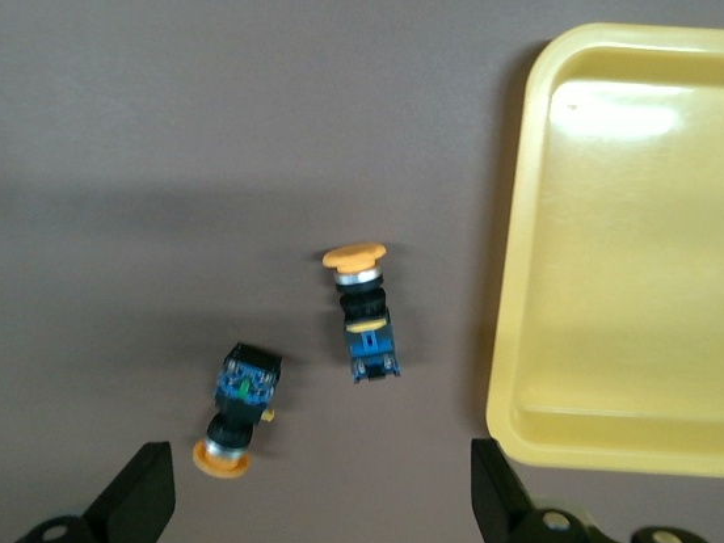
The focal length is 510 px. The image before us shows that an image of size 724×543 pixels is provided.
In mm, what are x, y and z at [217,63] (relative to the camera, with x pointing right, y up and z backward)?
(-87, 125, -300)

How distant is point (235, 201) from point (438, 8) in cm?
16.7

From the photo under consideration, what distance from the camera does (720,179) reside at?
311mm

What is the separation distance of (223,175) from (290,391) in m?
0.15

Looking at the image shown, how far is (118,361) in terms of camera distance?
13.50 inches

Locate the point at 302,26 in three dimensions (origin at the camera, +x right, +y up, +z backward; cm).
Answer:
(-3.5, 14.4, -29.5)

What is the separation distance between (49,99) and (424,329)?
0.28 metres

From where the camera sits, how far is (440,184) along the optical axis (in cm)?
31.4

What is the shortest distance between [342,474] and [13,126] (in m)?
0.31

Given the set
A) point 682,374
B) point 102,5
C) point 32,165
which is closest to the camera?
point 102,5

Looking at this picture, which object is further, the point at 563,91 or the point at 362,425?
the point at 362,425

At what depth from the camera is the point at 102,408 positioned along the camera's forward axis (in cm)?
35.1

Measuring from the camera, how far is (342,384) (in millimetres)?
345

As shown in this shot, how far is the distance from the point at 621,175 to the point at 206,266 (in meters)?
0.27

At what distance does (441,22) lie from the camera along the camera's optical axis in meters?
0.29

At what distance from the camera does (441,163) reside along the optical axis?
12.27 inches

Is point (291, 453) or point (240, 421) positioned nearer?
point (240, 421)

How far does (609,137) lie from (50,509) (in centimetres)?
46.1

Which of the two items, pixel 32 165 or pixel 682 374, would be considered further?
pixel 682 374

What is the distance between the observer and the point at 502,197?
0.32m

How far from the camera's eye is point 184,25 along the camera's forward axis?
29.5 centimetres

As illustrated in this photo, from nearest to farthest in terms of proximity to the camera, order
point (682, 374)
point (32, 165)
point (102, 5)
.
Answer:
point (102, 5) → point (32, 165) → point (682, 374)

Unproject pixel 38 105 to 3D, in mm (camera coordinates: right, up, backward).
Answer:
(-199, 102, -306)
